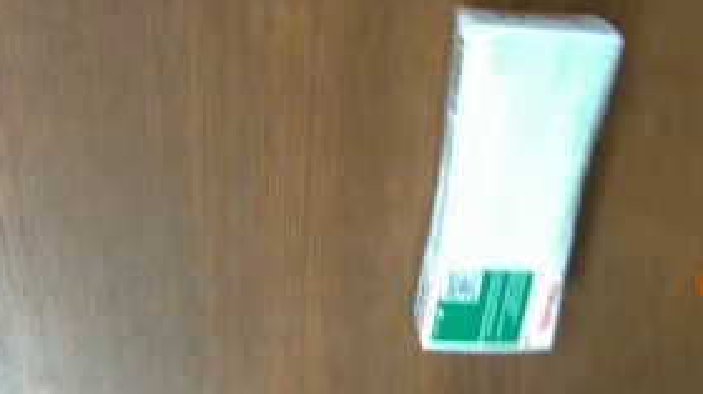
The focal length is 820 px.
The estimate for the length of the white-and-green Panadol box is 12 centimetres.
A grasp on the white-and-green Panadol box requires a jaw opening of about 5 centimetres.
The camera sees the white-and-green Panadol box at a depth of 26 centimetres.
